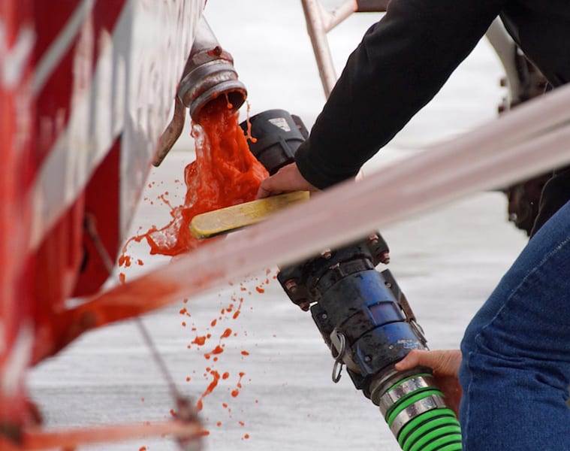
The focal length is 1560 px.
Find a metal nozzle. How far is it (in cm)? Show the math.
Location: (202, 85)
Opposite edges: (158, 164), (220, 47)
Apparent size = √((220 − 158)² + (164 − 47)²) = 132 px
Physical size ≈ 19.8 cm
Depth = focal length × physical size ÷ apparent size = 1560 × 19.8 ÷ 132 = 234.0 cm
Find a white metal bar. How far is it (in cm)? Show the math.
Location: (505, 55)
Opposite edges: (495, 19), (518, 99)
Apparent size = √((518 − 495)² + (99 − 19)²) = 83 px
Physical size ≈ 17.2 cm
Depth = focal length × physical size ÷ apparent size = 1560 × 17.2 ÷ 83 = 323.3 cm
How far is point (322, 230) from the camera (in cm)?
132.8
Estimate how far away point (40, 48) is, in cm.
138.5
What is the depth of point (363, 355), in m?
2.214
